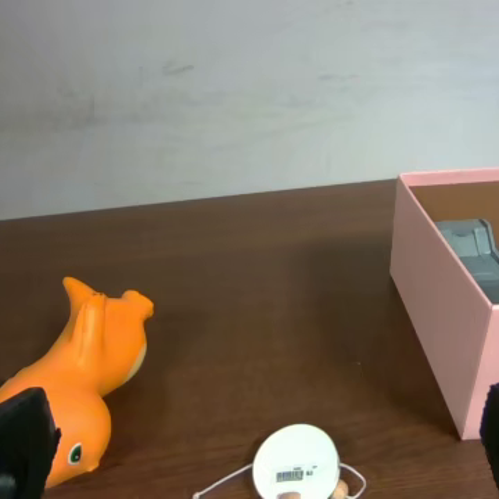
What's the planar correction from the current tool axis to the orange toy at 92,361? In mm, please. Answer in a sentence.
The in-plane displacement from the gripper axis to the orange toy at 92,361 amounts to 111 millimeters left and 110 millimeters down.
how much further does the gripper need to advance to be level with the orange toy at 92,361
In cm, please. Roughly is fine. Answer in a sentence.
To be level with the orange toy at 92,361, the gripper must still advance 15 centimeters.
